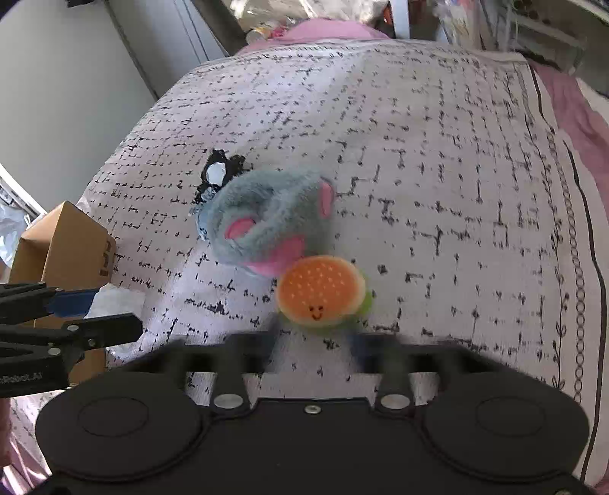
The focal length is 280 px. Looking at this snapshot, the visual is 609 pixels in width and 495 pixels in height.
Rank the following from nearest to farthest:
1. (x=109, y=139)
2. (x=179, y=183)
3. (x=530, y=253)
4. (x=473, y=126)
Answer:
(x=530, y=253)
(x=473, y=126)
(x=179, y=183)
(x=109, y=139)

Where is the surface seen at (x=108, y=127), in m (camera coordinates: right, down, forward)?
(-1.091, -0.662, 1.129)

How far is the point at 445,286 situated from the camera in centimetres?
19.5

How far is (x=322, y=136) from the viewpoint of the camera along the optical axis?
0.302m

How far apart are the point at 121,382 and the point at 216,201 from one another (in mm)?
167

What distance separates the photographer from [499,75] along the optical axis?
1.062 ft

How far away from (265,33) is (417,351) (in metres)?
0.900

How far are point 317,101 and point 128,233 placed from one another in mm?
313

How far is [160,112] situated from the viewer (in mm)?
467

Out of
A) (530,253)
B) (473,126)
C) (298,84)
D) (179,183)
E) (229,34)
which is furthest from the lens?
(229,34)

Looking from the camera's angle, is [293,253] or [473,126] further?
[473,126]

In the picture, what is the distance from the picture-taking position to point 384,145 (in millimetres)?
276

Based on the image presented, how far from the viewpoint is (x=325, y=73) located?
0.404 meters

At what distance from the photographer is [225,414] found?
0.051m

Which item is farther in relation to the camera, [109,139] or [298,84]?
[109,139]

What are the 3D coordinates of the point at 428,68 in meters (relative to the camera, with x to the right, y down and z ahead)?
(0.184, -0.289, 0.354)

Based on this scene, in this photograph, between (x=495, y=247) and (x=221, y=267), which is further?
(x=221, y=267)

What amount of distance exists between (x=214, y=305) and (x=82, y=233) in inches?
7.54

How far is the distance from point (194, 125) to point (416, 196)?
1.223 ft

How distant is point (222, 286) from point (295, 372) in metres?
0.098

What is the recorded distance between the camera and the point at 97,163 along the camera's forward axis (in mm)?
1130

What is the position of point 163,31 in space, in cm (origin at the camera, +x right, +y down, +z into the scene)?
(-73.7, -108.7, 94.5)

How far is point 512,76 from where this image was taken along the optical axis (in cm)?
31.9
